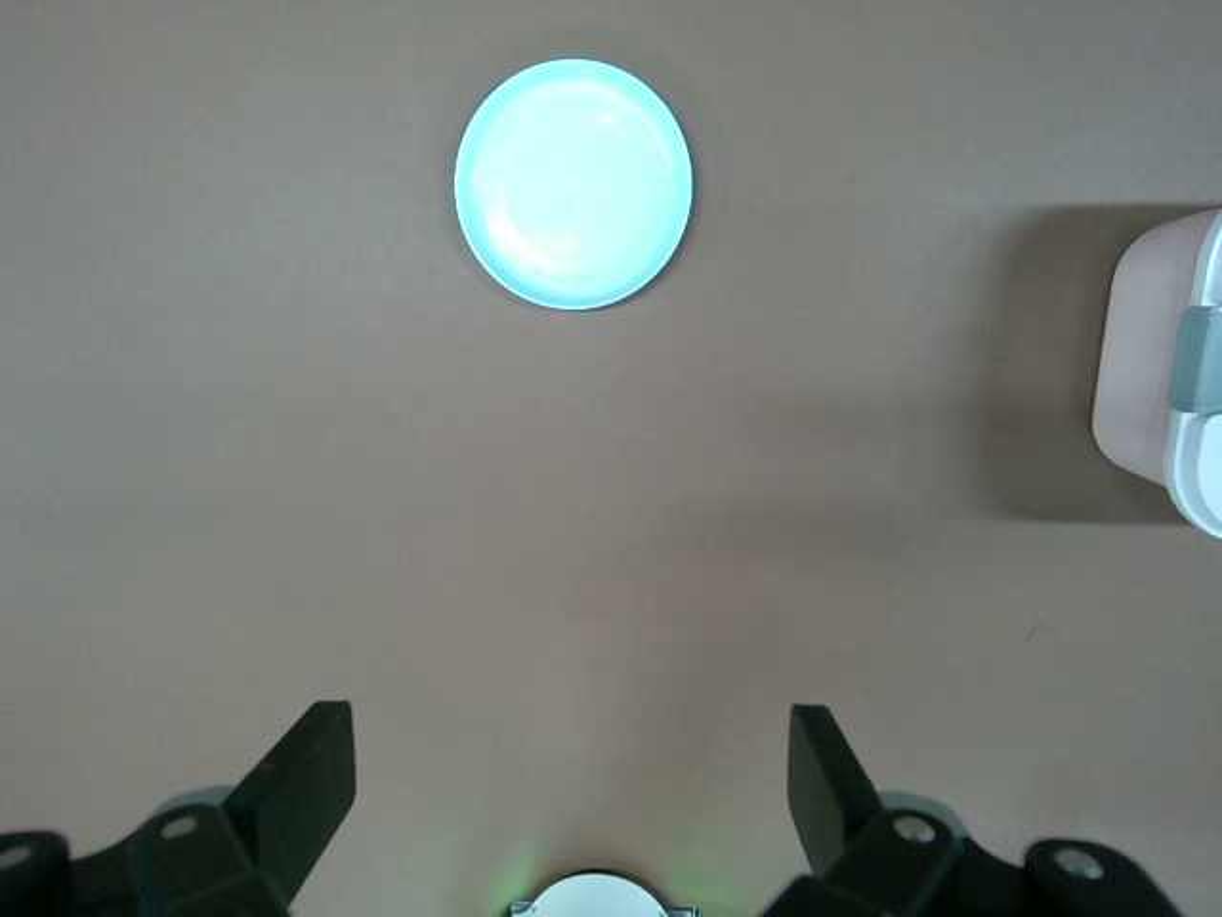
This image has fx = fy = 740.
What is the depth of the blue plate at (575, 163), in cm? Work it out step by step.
Physical size ≈ 18.5 cm
Edge pixels: (573, 60), (573, 308)
Size in the image = 308 - 60 = 248 px
Depth = focal length × physical size / size in the image = 740 × 18.5 / 248 = 55.2 cm
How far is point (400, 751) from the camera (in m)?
0.702
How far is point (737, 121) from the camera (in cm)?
57.6
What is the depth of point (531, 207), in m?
0.589
